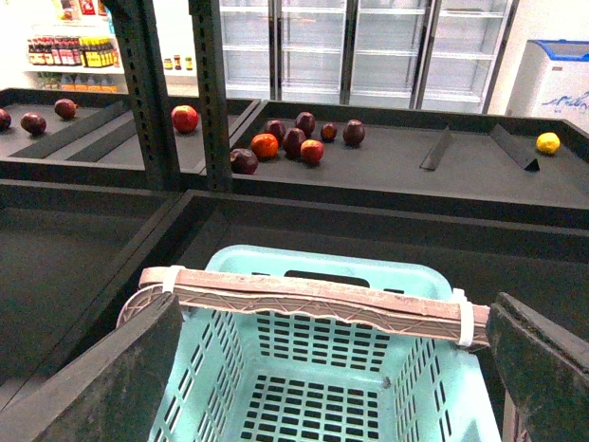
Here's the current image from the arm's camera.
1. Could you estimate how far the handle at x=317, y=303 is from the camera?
10.2 inches
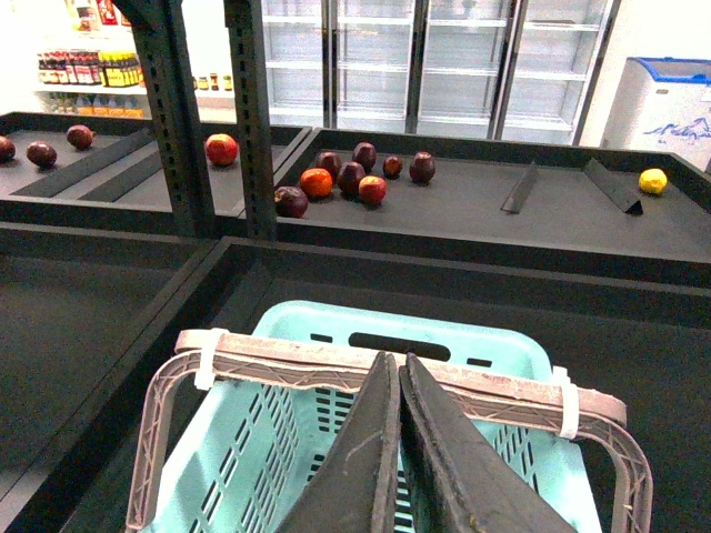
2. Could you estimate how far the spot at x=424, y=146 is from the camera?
61.0 inches
